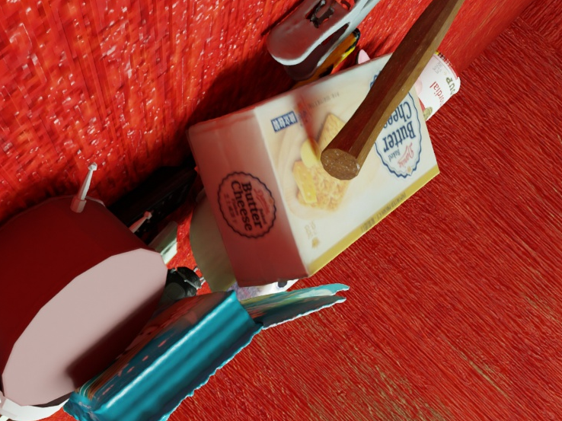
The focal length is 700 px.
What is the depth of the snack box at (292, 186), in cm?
47.7
